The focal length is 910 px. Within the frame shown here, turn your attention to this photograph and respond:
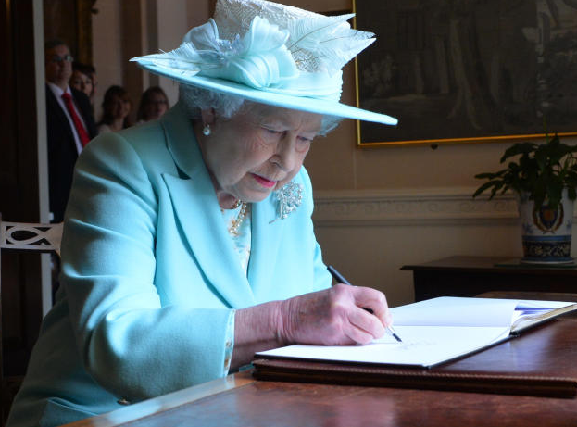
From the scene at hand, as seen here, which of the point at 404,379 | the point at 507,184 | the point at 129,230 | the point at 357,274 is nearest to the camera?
the point at 404,379

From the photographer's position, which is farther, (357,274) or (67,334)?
(357,274)

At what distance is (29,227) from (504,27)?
7.78ft

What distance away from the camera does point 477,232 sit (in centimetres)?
419

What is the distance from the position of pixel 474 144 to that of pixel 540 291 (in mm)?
871

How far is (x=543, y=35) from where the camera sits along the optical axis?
3955 mm

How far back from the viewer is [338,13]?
14.5ft

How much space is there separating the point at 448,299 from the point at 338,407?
0.88 meters

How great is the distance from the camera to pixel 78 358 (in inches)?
66.4

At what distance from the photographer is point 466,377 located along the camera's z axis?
1137 mm

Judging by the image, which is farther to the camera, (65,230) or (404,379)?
(65,230)

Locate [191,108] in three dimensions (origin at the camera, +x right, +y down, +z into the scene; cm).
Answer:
(-20, -22, 189)

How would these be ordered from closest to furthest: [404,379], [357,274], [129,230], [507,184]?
[404,379] < [129,230] < [507,184] < [357,274]

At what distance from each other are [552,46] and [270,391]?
3159 mm

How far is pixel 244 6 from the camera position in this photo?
5.97 ft

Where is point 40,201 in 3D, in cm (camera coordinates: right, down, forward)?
(-138, -7, 511)

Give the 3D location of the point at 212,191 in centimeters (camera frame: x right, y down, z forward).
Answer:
(-15, -4, 183)

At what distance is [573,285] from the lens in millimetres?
3497

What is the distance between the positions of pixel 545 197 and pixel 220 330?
253 centimetres

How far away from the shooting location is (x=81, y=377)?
5.50 ft

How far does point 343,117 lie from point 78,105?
508 cm

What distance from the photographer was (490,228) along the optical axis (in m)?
4.16

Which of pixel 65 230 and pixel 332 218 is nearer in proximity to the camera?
pixel 65 230
